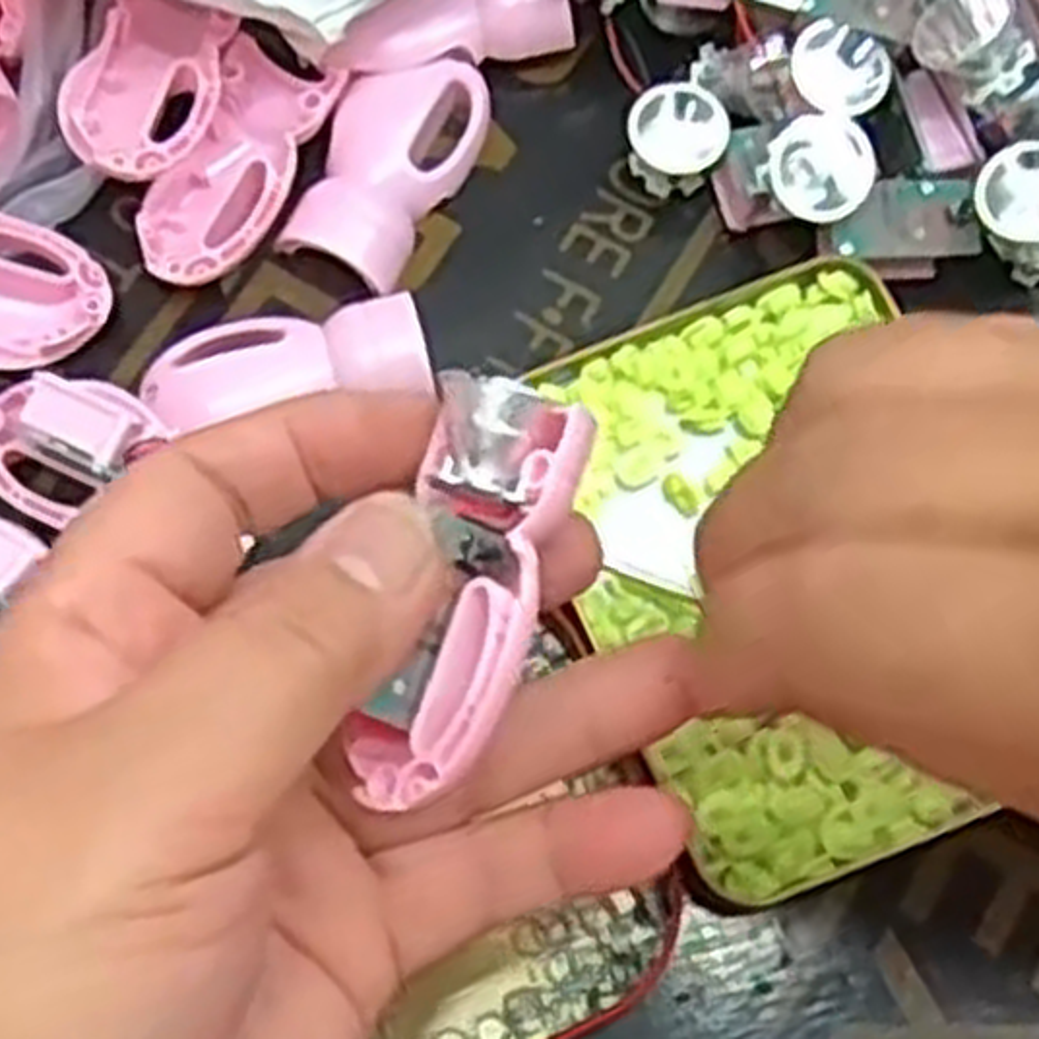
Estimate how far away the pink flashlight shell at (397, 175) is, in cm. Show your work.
Edge pixels: (469, 63), (369, 287)
True size ≈ 6.0 cm
Size in the image = √((469 - 369)² + (287 - 63)²) = 245 px
Focal length ≈ 1560 px
Depth = focal length · true size / size in the image = 1560 · 6.0 / 245 = 38.2 cm
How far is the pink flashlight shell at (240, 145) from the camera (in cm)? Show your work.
Edge pixels: (287, 70), (168, 282)
True size ≈ 5.8 cm
Size in the image = √((287 - 168)² + (282 - 70)²) = 243 px
Depth = focal length · true size / size in the image = 1560 · 5.8 / 243 = 37.2 cm
